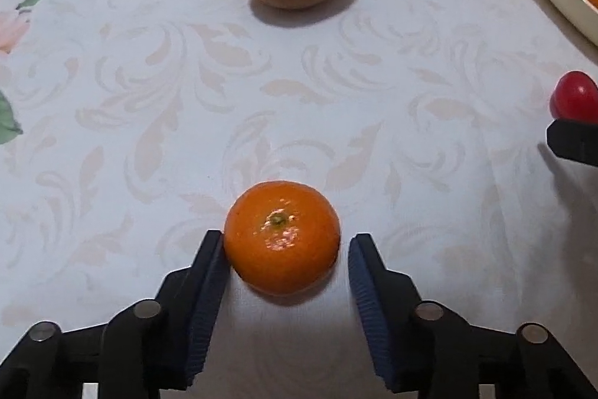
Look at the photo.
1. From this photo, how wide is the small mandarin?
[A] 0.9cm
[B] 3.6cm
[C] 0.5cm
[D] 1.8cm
B
